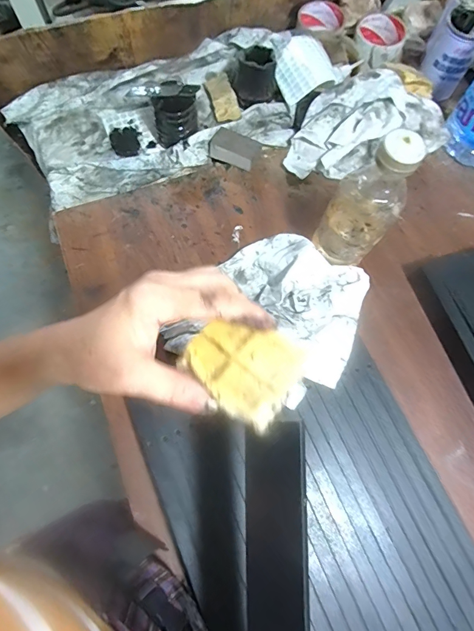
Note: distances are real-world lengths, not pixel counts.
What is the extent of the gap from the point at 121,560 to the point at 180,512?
66 mm

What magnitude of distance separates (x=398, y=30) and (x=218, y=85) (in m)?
0.316

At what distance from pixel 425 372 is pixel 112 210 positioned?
1.538 ft

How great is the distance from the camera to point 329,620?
0.365 m

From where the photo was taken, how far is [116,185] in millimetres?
563

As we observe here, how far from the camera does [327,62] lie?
609mm

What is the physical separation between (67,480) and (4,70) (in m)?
1.134

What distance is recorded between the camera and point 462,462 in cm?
45.7

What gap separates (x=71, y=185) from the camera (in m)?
0.567

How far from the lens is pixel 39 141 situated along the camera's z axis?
590 mm

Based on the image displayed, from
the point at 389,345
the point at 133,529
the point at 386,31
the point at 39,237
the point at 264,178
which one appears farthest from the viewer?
the point at 39,237

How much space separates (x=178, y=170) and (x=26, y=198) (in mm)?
1217

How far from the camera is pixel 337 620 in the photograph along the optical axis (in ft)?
1.202

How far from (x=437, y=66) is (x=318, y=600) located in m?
0.715

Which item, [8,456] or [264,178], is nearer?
[264,178]

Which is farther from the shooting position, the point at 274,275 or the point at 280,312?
the point at 274,275

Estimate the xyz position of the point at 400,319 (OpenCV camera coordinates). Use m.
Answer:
(0.213, 0.005, 0.500)

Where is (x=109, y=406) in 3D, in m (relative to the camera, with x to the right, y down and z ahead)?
(-0.151, 0.109, 0.456)

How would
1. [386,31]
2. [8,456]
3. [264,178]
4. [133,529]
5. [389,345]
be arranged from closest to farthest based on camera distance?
[133,529]
[389,345]
[264,178]
[386,31]
[8,456]

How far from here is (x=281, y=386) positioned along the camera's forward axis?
9.32 inches

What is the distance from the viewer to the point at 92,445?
1285mm

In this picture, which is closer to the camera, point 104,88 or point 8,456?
point 104,88

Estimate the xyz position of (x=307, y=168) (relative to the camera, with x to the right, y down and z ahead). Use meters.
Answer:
(0.104, -0.217, 0.566)
